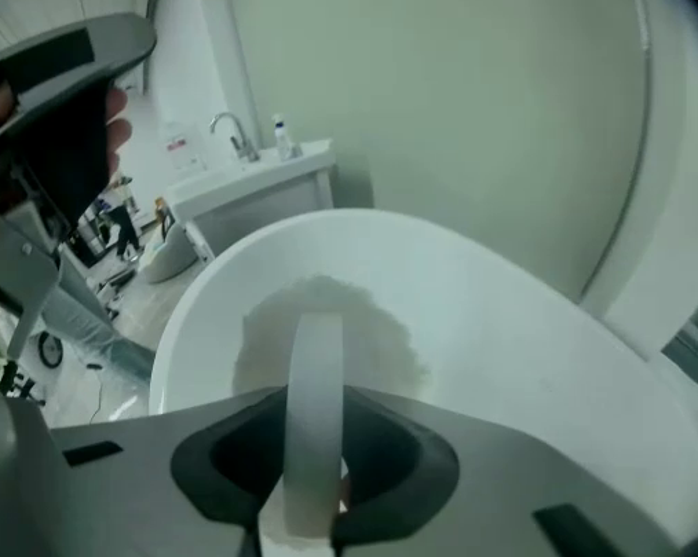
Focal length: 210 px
Checking point column 315, row 443 against point column 255, row 96, the farther from the camera turns out to be point column 255, row 96.
The distance from the camera to point column 198, row 200 is 38.0 cm.
Between point column 386, row 98 and point column 207, row 226, the distance is 69.8 cm.
The camera is separated from point column 386, row 98 by 58.6 cm.
